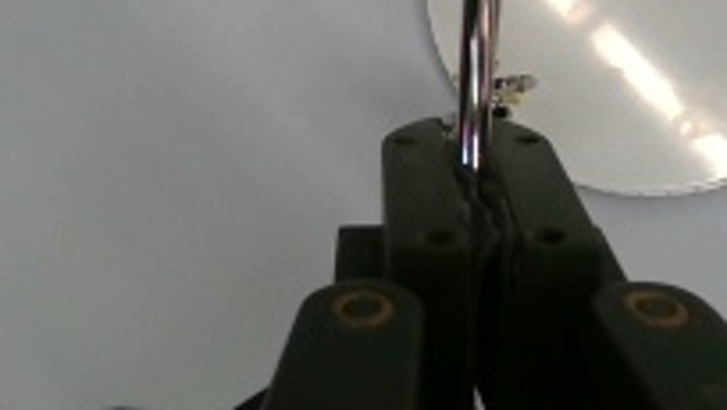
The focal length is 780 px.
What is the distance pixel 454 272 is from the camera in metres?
0.08

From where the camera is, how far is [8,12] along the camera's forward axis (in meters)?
0.35

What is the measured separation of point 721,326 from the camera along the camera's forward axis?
7.0 cm

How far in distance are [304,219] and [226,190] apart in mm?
36

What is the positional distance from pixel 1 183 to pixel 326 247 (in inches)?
5.91

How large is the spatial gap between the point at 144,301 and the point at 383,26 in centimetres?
15.5

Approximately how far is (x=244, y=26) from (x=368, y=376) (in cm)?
28.0

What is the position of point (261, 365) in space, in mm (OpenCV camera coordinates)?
(-42, 66, 331)

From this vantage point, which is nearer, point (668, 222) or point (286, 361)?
point (286, 361)

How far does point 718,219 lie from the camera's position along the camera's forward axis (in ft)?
0.96

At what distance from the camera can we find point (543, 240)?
0.277ft

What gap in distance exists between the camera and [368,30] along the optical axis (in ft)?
1.04

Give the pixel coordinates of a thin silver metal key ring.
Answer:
[475, 5]

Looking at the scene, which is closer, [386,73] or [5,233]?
[386,73]

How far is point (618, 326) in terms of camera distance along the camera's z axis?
0.07 m

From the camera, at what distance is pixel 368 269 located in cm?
9.5

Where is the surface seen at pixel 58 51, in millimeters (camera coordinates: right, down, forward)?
(-134, -68, 342)

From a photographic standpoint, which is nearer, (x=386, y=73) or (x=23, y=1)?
(x=386, y=73)
